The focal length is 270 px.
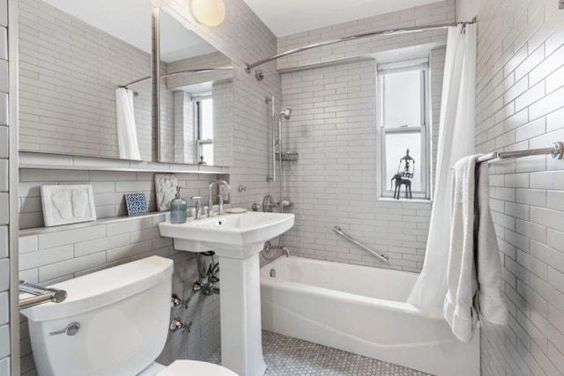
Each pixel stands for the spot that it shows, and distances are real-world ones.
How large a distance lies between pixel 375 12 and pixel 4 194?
2.84 meters

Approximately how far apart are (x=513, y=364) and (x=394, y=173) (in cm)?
179

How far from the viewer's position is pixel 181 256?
1.66 meters

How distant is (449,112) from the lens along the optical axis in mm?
1828

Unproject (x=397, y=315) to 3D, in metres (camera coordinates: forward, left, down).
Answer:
(1.76, -0.76, 0.84)

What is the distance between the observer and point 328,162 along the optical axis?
2768mm

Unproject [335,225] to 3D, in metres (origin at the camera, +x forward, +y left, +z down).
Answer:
(2.75, -0.55, 0.39)

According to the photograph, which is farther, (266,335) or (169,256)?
(266,335)

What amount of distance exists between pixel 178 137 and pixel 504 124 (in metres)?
1.77

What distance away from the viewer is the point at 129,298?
1.00 metres

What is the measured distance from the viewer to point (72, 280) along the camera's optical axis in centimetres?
100

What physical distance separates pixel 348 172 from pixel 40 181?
2309mm

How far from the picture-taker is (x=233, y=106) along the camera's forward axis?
2133 millimetres

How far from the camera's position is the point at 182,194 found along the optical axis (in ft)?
5.92

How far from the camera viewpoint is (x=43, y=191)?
107 centimetres

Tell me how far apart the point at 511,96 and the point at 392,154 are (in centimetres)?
153

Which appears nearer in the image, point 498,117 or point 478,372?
point 498,117

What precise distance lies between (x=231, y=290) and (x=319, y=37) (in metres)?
2.48

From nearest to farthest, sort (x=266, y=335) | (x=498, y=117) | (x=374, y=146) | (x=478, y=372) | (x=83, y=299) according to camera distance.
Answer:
(x=83, y=299), (x=498, y=117), (x=478, y=372), (x=266, y=335), (x=374, y=146)

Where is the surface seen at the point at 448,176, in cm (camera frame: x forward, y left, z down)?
(182, -114, -8)

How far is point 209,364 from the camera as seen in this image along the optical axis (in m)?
1.15

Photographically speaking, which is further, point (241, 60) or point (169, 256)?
point (241, 60)

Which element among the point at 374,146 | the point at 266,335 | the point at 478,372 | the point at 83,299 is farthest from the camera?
the point at 374,146
